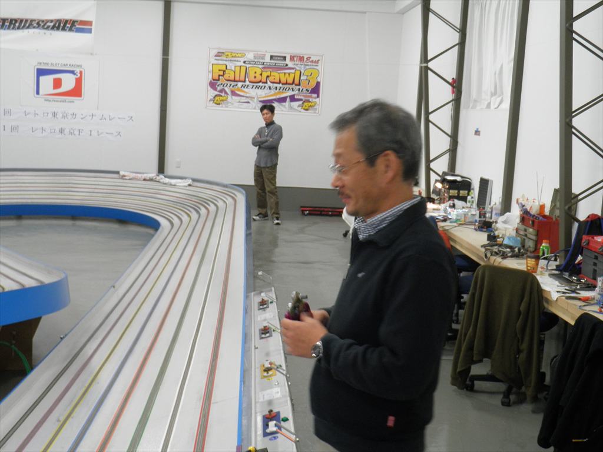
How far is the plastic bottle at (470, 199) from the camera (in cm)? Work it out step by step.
Opposite edges: (472, 188), (471, 207)
Real size ≈ 20.3 cm
Apparent size = √((472 - 471)² + (207 - 188)²) = 19 px
Focal length ≈ 850 px
Distance = focal length · real size / apparent size = 850 · 20.3 / 19 = 908.2 cm
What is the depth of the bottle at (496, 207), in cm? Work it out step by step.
Opposite edges: (498, 198), (496, 219)
Real size ≈ 19.6 cm
Apparent size = √((498 - 496)² + (219 - 198)²) = 21 px
Distance = focal length · real size / apparent size = 850 · 19.6 / 21 = 793.3 cm
